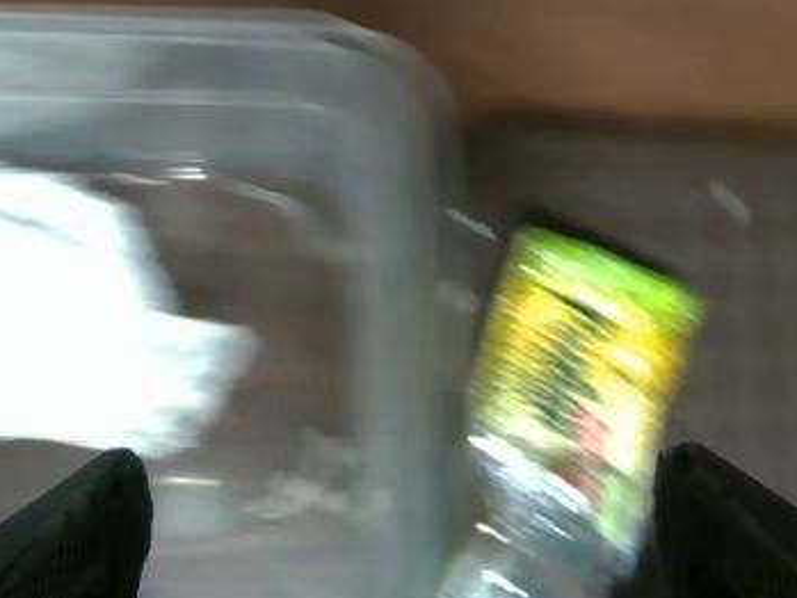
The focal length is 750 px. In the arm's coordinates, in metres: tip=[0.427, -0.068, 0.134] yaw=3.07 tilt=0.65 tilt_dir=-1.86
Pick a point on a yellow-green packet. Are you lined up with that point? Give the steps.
Yellow-green packet: pixel (585, 370)
Spot straight below the gripper: (327, 407)
Gap right in the picture ≈ 0.080 m
Gap up in the picture ≈ 0.012 m
Picture right, in the arm's axes = (cos(yaw), sin(yaw)) = (cos(3.07), sin(3.07)) = (-0.997, 0.072)
Picture up, in the arm's axes = (-sin(yaw), cos(yaw)) = (-0.072, -0.997)
Move = gap right × picture right + gap up × picture up = 0.080 × (-0.997, 0.072) + 0.012 × (-0.072, -0.997) = (-0.081, -0.006) m
New position = tip + move = (0.427, -0.068) + (-0.081, -0.006) = (0.346, -0.074) m
Distance to move = √((-0.081)² + (-0.006)²) = 0.081 m
Lined up (within 0.02 m)? 0.081 ≥ 0.02, so no
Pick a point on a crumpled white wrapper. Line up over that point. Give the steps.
Crumpled white wrapper: pixel (10, 306)
Spot straight below the gripper: (327, 407)
Gap right in the picture ≈ -0.088 m
Gap up in the picture ≈ 0.028 m
Picture right, in the arm's axes = (cos(yaw), sin(yaw)) = (cos(3.07), sin(3.07)) = (-0.997, 0.072)
Picture up, in the arm's axes = (-sin(yaw), cos(yaw)) = (-0.072, -0.997)
Move = gap right × picture right + gap up × picture up = -0.088 × (-0.997, 0.072) + 0.028 × (-0.072, -0.997) = (0.086, -0.034) m
New position = tip + move = (0.427, -0.068) + (0.086, -0.034) = (0.513, -0.102) m
Distance to move = √(0.086² + (-0.034)²) = 0.092 m
Lined up before the move (within 0.02 m)? 0.092 ≥ 0.02, so no
